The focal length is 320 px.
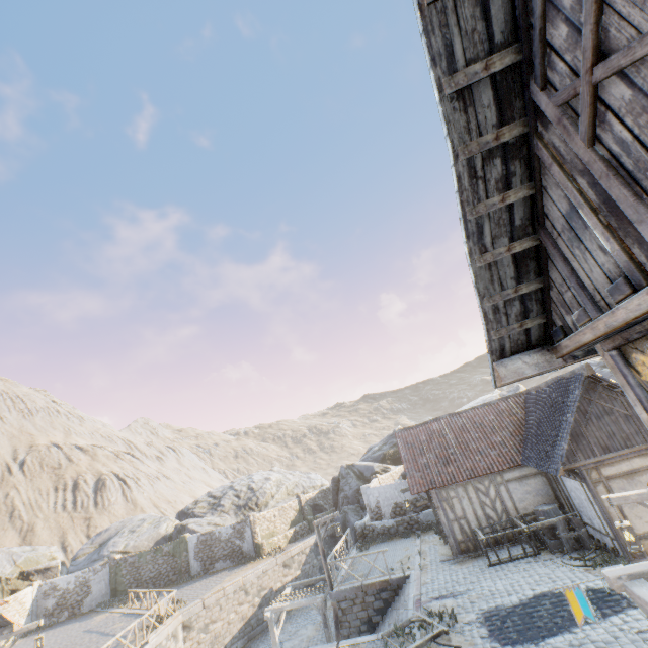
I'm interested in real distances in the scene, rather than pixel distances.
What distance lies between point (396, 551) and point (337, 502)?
17.4 metres

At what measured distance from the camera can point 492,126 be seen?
259cm

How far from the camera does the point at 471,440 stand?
679 inches

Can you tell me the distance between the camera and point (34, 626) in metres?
13.6

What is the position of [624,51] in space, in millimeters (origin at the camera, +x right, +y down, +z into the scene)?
(1545, -1405, 1668)

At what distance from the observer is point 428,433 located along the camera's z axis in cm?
1873

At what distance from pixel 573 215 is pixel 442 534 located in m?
19.3

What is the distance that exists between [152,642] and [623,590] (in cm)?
2090

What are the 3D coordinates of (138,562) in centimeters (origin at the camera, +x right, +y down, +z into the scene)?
(-1580, 2027, 2755)

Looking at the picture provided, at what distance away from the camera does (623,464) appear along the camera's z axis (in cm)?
1110

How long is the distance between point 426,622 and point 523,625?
291 cm

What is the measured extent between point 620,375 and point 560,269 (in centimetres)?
125

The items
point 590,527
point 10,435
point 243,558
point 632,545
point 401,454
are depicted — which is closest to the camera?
point 632,545

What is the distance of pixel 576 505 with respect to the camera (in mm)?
12992

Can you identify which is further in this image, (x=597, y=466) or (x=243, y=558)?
(x=243, y=558)

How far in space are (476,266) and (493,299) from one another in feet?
1.40

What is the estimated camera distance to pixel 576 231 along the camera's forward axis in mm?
2549

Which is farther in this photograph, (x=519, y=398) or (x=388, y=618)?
(x=519, y=398)

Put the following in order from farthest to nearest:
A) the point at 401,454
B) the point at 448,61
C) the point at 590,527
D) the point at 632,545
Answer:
the point at 401,454 > the point at 590,527 > the point at 632,545 > the point at 448,61

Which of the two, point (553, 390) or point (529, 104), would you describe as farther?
point (553, 390)

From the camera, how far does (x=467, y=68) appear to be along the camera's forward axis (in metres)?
2.38

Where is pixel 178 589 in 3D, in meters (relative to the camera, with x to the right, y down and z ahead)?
(-10.87, 19.89, 24.25)

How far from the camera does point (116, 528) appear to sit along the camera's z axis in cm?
3459
